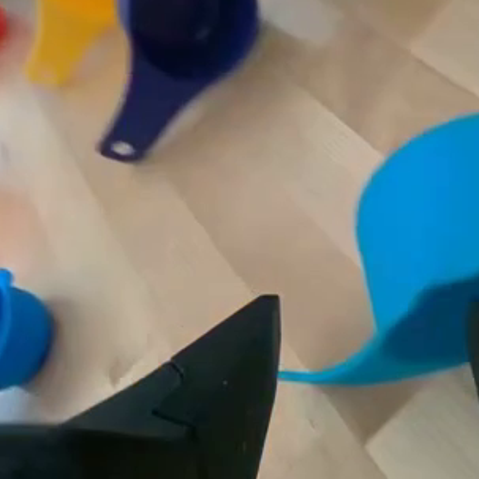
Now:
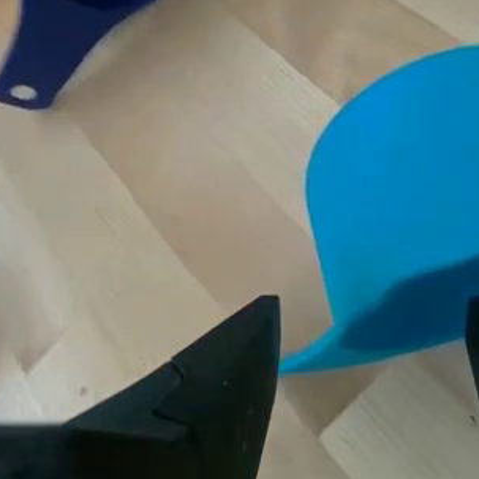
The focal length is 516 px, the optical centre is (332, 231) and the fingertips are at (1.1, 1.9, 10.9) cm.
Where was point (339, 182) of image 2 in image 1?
[380, 217]
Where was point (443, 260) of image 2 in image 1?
[459, 274]
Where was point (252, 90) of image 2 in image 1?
[312, 146]
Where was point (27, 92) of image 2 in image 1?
[125, 147]
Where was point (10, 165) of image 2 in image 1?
[108, 209]
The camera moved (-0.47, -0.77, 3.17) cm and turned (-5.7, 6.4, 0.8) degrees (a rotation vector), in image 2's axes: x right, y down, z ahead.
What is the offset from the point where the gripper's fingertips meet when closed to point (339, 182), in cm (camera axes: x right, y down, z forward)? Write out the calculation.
Match in image 1: (380, 217)
Lens distortion: small
With the camera's turn undone = (380, 217) rotated by (5.7, -6.4, -0.8) degrees = (322, 165)
Shift in x = 322 - 339 = -17 px
Pixels from centre = 322 - 332 = -10 px
Depth = (focal length · move right - pixels from centre · move ahead) / shift = (516 · (-0.47) - (-10) · 3.17) / (-17) = (-242.52 - (-31.7)) / (-17) = -210.82 / (-17) = 12.4 cm
Right of the camera = (x - centre x) · depth / focal length = (339 - 332) · 12.4 / 516 = 0.2 cm
Down from the camera = (y - centre y) · depth / focal length = (182 - 231) · 12.4 / 516 = -1.2 cm
Offset = (right, down, depth) - fingertips = (0.2, -1.2, 12.4) - (1.1, 1.9, 10.9) = (-0.9, -3.1, 1.5) cm
Would the fingertips close on that exact spot? no
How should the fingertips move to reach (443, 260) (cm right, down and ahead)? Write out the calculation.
Match in image 1: (459, 274)
Lens distortion: small
With the camera's turn undone = (459, 274) rotated by (5.7, -6.4, -0.8) degrees = (399, 221)
Shift in x = 399 - 443 = -44 px
Pixels from centre = 399 - 332 = 67 px
Depth = (focal length · move right - pixels from centre · move ahead) / shift = (516 · (-0.47) - 67 · 3.17) / (-44) = (-242.52 - 212.39) / (-44) = -454.91 / (-44) = 10.3 cm
Right of the camera = (x - centre x) · depth / focal length = (443 - 332) · 10.3 / 516 = 2.2 cm
Down from the camera = (y - centre y) · depth / focal length = (260 - 231) · 10.3 / 516 = 0.6 cm
Offset = (right, down, depth) - fingertips = (2.2, 0.6, 10.3) - (1.1, 1.9, 10.9) = (1.1, -1.3, -0.6) cm
Would the fingertips close on that exact spot? maybe
